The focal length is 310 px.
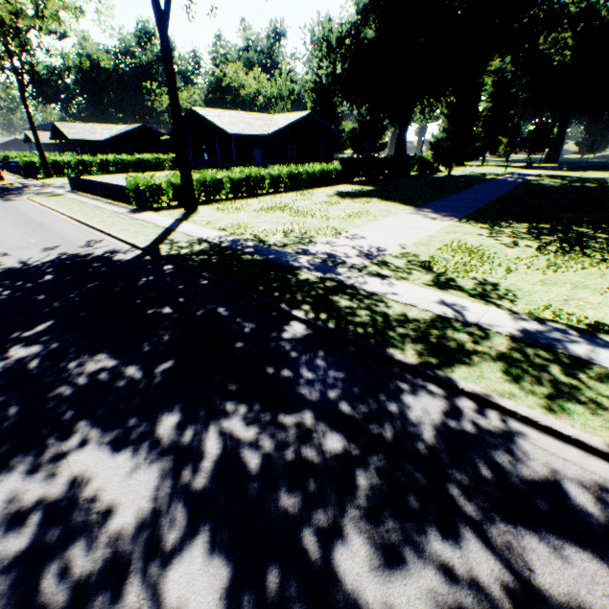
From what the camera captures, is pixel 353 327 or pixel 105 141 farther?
pixel 105 141

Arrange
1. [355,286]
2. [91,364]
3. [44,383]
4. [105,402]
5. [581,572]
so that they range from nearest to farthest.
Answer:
[581,572]
[105,402]
[44,383]
[91,364]
[355,286]

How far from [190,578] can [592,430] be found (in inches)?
197

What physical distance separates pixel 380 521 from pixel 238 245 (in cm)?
1020

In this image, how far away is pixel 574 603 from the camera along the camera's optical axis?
2577mm

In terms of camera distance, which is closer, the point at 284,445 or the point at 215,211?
the point at 284,445

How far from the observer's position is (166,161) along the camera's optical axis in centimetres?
4931

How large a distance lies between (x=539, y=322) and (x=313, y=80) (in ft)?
232

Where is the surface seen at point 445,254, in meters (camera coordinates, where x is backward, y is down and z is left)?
(-10.89, -1.78, -5.00)

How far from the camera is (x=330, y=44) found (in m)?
29.8

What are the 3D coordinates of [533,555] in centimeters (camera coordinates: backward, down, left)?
(-288, 236, -215)

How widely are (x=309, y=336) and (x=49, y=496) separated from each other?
171 inches

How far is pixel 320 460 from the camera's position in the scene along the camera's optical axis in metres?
3.75

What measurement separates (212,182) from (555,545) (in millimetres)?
23247

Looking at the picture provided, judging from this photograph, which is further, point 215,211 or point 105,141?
point 105,141

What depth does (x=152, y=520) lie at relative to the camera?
315 centimetres

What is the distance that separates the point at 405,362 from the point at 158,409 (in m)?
3.99

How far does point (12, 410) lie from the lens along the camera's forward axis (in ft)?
14.7

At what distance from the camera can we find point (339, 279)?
8.62 metres

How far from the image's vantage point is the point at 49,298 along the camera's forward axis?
25.5 feet

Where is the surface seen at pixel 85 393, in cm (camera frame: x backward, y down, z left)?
(-478, 139, 341)

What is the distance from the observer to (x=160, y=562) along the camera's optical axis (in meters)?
2.83

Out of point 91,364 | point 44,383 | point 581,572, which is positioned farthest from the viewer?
point 91,364
